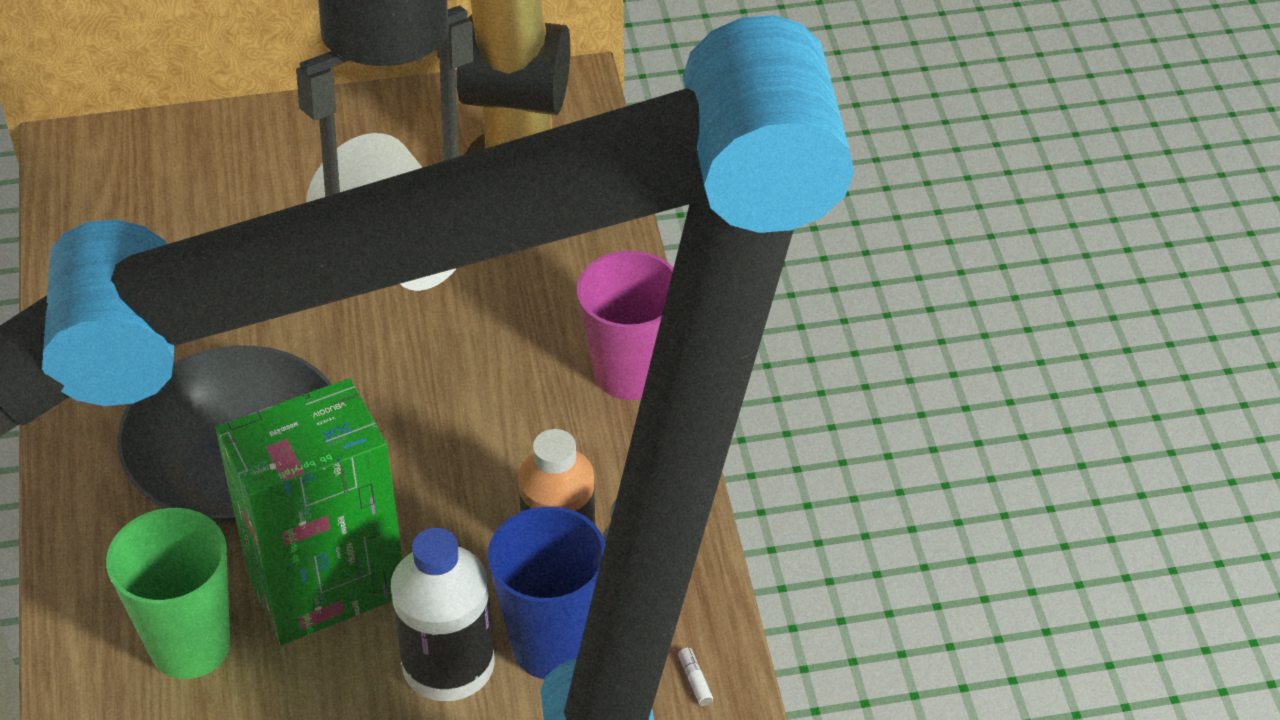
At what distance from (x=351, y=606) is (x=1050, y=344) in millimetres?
1545

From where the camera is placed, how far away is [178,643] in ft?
5.158

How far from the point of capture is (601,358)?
1.753 m

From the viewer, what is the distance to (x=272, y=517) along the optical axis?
1.530 meters

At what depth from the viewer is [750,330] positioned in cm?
110.3

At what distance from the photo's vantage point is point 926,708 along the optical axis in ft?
8.565

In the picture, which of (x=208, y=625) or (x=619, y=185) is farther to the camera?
(x=208, y=625)

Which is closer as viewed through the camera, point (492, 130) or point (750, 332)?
point (750, 332)

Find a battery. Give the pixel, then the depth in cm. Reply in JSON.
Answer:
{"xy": [695, 676], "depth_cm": 160.3}

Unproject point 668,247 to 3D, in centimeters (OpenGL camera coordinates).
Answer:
(3.9, 15.2, -310.0)

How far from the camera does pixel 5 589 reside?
272.5cm

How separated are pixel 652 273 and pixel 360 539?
0.328m

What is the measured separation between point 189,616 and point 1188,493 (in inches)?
63.05

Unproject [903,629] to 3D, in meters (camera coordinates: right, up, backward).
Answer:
(0.308, -0.315, -2.683)

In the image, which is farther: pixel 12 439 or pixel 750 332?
pixel 12 439

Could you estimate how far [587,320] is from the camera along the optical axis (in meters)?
1.727

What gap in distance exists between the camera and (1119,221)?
3.130 metres

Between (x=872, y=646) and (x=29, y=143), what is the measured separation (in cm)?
117.4
